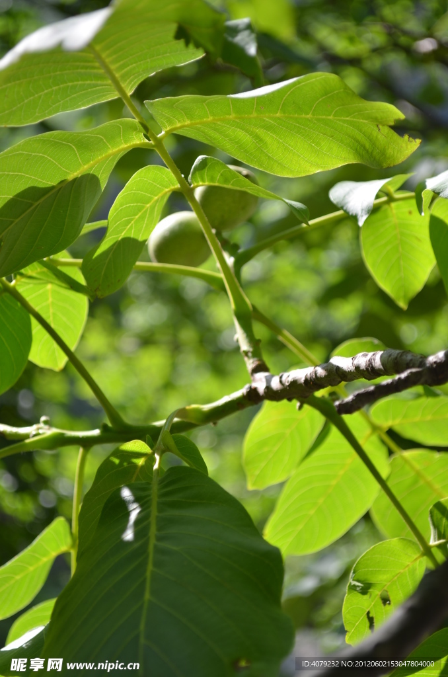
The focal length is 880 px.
Measured point to point, the green stem at (225, 270) and the green walnut leaf at (289, 125) are 93 millimetres apart.
The estimated length of the green walnut leaf at (289, 125) is 122 millimetres.
Measured across, the green stem at (225, 270) comes to 6 millimetres.
Measured across, the green walnut fruit at (227, 202) comes to 36 millimetres.
Of the pair the green walnut leaf at (289, 125) and the green walnut fruit at (227, 202), the one farther out is the green walnut fruit.
